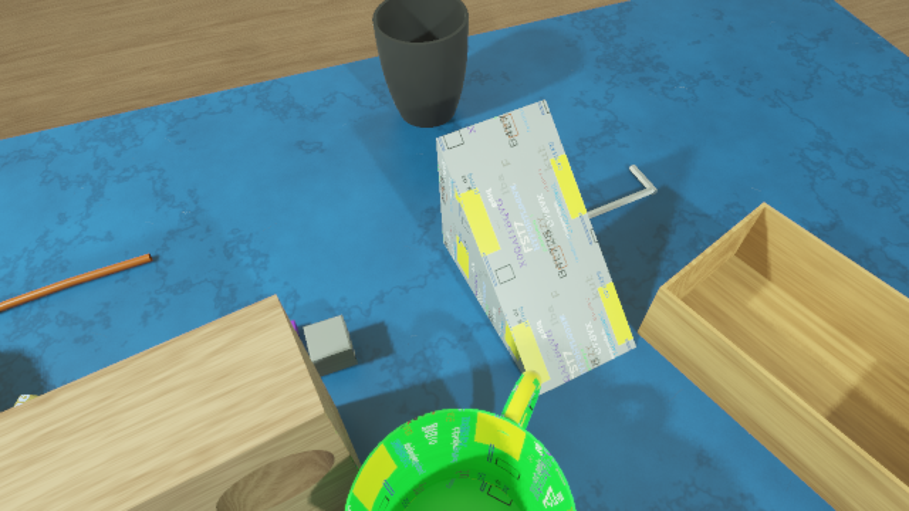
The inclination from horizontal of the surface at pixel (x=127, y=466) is 0°.
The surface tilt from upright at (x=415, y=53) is 1°.
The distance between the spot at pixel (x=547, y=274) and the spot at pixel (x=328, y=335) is 0.13 meters.
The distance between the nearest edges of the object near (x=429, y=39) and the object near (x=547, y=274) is 0.10 meters.
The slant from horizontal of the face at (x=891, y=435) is 0°.
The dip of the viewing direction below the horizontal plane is 55°.
